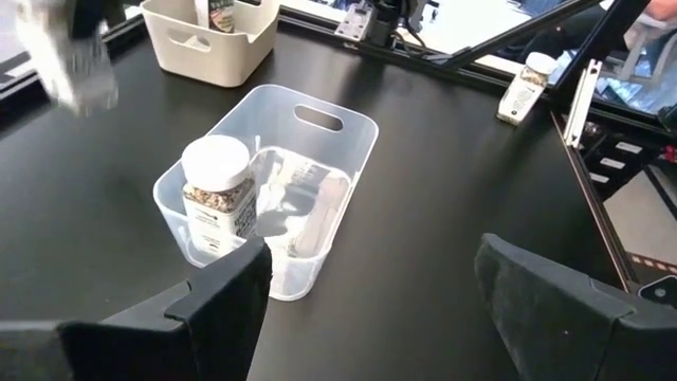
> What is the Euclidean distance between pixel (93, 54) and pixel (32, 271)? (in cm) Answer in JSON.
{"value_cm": 19.0}
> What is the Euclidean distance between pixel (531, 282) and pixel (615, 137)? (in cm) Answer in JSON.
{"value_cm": 78.7}
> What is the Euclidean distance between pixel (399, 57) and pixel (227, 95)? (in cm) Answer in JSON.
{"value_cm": 35.1}
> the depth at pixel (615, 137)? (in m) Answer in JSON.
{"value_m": 0.672}
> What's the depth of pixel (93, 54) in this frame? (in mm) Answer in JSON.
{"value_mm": 291}
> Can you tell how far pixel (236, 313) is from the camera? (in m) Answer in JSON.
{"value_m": 0.078}
